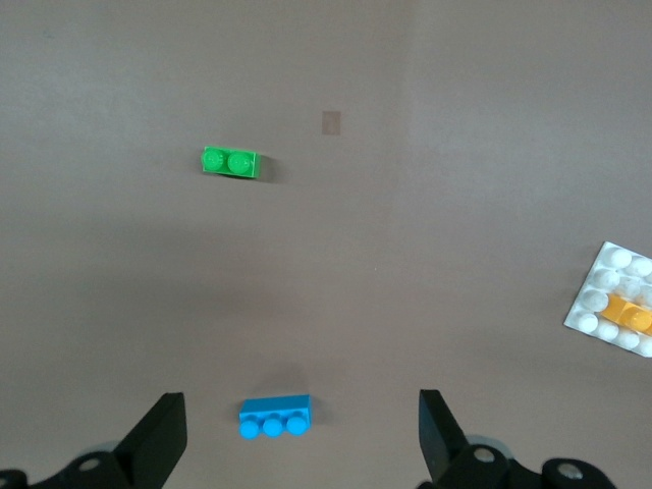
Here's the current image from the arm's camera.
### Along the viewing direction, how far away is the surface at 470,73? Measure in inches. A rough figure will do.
Approximately 20in.

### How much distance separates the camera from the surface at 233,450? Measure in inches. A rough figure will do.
I'd estimate 23in.

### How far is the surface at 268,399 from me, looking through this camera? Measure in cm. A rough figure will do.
I'd say 57cm.

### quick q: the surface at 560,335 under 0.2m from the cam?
No

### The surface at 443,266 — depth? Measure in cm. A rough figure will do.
Maybe 54cm.

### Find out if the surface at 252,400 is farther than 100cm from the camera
No

